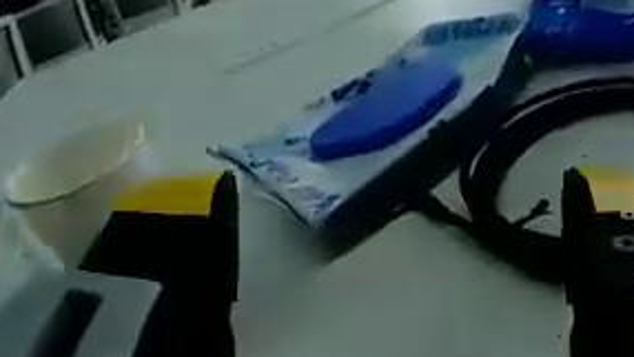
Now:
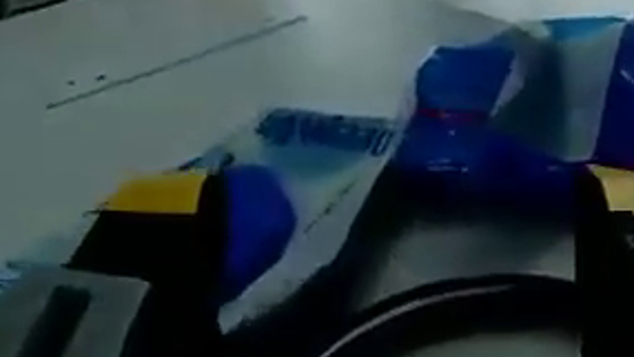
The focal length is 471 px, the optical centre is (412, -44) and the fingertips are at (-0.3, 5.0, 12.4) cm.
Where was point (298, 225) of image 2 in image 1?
[462, 81]
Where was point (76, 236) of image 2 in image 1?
[305, 121]
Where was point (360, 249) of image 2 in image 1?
[506, 87]
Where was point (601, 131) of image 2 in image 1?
out of view
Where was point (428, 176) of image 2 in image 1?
[546, 37]
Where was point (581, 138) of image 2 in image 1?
out of view
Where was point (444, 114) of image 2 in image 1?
[553, 1]
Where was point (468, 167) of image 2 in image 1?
[572, 27]
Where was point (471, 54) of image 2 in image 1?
out of view
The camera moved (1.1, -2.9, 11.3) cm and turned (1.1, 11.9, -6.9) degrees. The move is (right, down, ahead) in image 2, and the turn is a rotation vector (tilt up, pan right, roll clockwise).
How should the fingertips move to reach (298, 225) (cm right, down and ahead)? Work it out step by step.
In image 1: (462, 81)
Lens distortion: too large to triangulate
Estimated depth ≈ 16.6 cm
Right of the camera ≈ -4.7 cm
Down from the camera ≈ 11.0 cm
From the fingertips = (right, down, depth) - fingertips = (-4.7, 11.0, 16.6) - (-0.3, 5.0, 12.4) = (-4.4, 6.0, 4.2) cm
If I closed now, would that point be between the fingertips? no
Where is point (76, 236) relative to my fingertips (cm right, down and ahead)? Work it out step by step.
In image 1: (305, 121)
Lens distortion: too large to triangulate
Estimated depth ≈ 15.1 cm
Right of the camera ≈ -16.1 cm
Down from the camera ≈ 13.4 cm
From the fingertips = (right, down, depth) - fingertips = (-16.1, 13.4, 15.1) - (-0.3, 5.0, 12.4) = (-15.8, 8.4, 2.7) cm
If I closed now, would that point be between the fingertips? no
